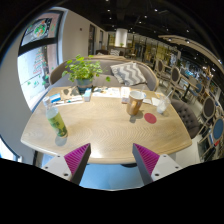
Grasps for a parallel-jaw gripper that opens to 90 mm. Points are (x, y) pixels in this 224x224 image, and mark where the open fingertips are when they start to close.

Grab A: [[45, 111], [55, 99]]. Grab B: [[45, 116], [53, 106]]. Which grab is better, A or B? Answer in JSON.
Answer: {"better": "A", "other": "slips"}

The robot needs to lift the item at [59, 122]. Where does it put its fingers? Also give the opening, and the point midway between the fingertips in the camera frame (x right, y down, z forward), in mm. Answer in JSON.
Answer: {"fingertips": [[45, 109], [53, 100]], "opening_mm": 52, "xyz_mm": [-232, -23, 260]}

